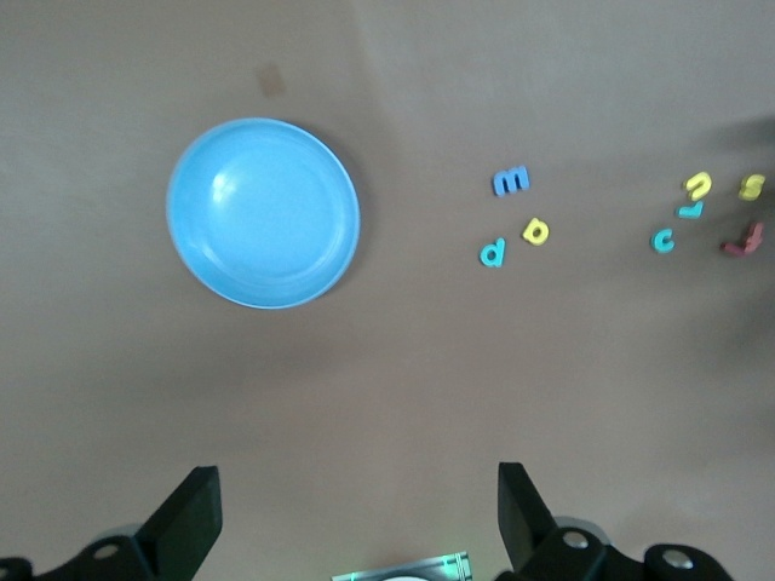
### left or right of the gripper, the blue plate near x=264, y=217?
Left.

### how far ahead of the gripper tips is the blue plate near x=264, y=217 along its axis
351 millimetres.

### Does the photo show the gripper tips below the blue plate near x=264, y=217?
Yes.

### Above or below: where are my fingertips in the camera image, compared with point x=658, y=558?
Above.

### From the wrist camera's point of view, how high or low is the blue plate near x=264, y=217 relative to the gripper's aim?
116 millimetres up.

